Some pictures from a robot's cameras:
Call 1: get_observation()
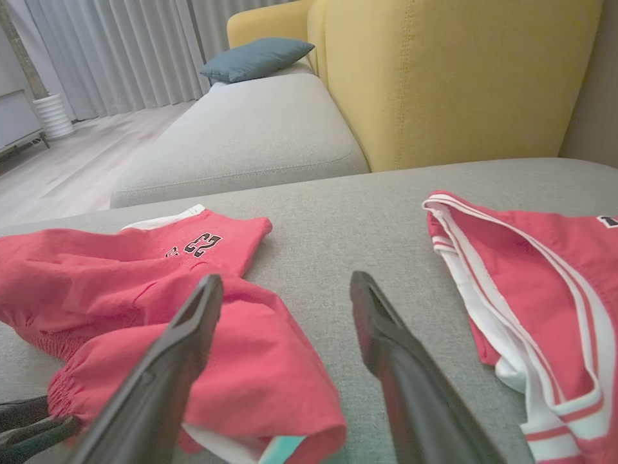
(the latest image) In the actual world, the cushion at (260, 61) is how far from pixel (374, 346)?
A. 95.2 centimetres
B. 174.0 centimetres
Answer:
B. 174.0 centimetres
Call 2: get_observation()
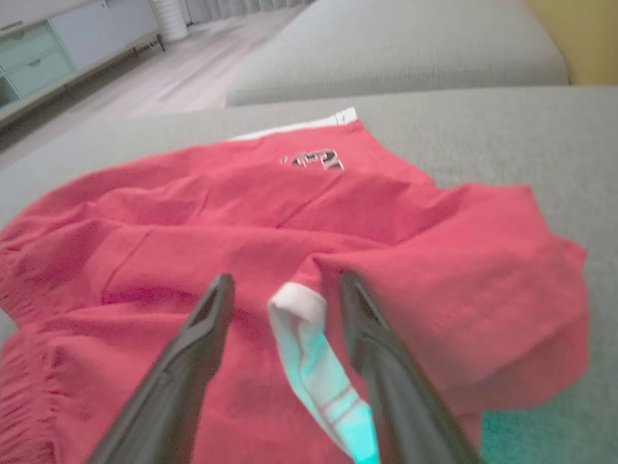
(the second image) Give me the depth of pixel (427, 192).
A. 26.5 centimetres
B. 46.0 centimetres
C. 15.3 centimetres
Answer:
C. 15.3 centimetres
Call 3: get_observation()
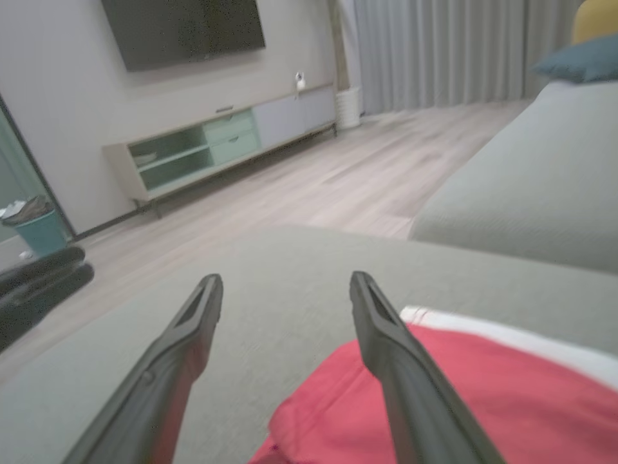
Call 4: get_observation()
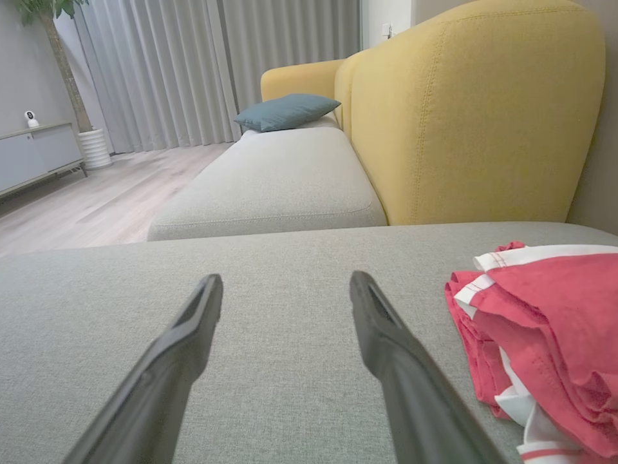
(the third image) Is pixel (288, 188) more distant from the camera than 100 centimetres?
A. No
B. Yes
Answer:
B. Yes
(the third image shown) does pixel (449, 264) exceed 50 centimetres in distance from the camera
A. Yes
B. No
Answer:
B. No
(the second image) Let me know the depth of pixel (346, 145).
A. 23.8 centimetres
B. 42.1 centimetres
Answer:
A. 23.8 centimetres
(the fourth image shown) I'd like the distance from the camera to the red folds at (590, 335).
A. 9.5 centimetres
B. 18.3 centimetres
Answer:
B. 18.3 centimetres
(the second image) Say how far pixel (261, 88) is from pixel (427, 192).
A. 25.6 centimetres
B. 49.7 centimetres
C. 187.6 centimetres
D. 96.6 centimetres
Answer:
B. 49.7 centimetres
